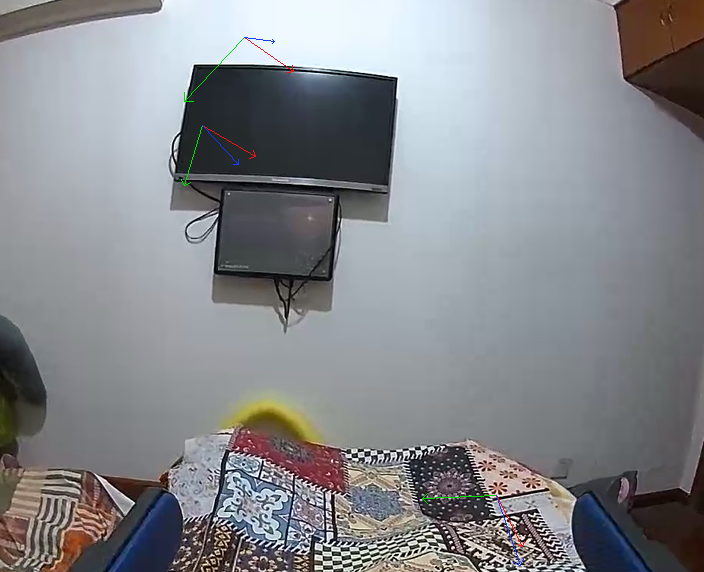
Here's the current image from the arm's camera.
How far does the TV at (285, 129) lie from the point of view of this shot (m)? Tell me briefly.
About 1.52 metres from the camera.
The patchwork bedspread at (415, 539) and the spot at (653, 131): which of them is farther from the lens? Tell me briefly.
Looks like the spot at (653, 131).
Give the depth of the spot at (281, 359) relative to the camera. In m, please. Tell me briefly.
I'd estimate 1.60 metres.
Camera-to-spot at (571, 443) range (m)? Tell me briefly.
It's roughly 1.75 metres from the lens.
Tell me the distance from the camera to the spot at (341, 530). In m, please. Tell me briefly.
That's 0.71 metres.
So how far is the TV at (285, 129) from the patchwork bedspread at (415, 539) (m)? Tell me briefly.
Best guess: 1.32 metres.
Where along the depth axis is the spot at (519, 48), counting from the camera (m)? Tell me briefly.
About 1.69 metres from the camera.
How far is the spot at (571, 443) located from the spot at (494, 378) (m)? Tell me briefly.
~0.50 metres
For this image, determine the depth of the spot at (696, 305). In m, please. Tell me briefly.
That's 1.81 metres.
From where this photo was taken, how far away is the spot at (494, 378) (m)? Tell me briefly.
1.70 metres, roughly.
